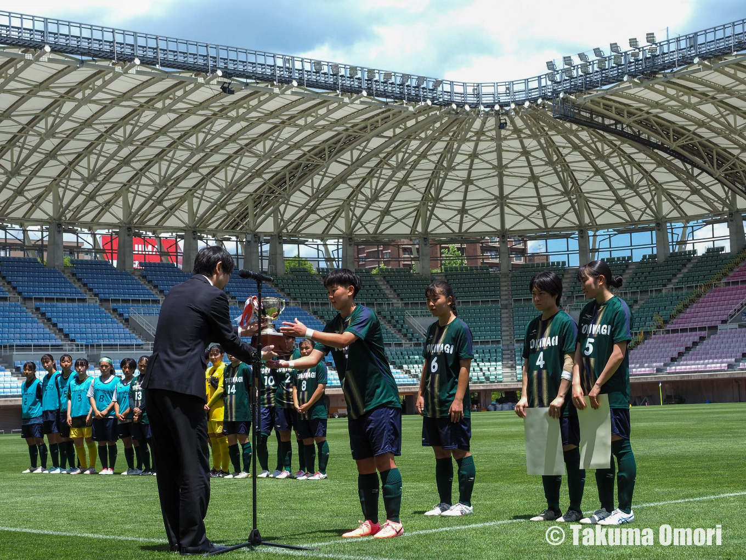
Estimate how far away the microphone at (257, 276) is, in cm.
648.8
